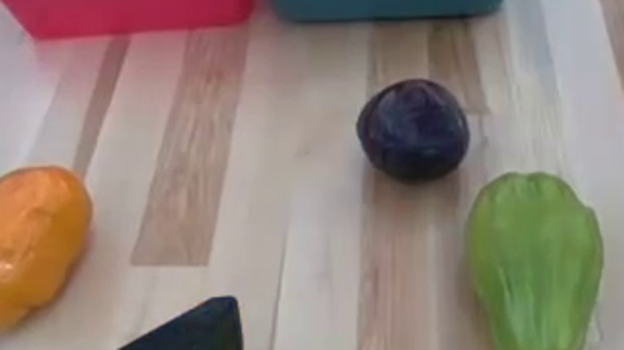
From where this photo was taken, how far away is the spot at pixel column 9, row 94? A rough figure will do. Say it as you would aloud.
Four hundred ninety-six millimetres.
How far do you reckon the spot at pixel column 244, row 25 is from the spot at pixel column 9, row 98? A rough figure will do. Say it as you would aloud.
One hundred seventy-four millimetres.
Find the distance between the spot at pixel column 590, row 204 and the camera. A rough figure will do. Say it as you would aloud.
Three hundred eighty-two millimetres.
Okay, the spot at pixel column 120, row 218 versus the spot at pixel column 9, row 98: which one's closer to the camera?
The spot at pixel column 120, row 218.
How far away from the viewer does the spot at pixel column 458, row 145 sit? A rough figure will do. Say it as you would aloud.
Three hundred seventy-four millimetres.
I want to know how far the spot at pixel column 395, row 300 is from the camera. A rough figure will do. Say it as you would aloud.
Three hundred sixty millimetres.
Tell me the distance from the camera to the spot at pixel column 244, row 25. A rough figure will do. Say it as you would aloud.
Five hundred seventeen millimetres.
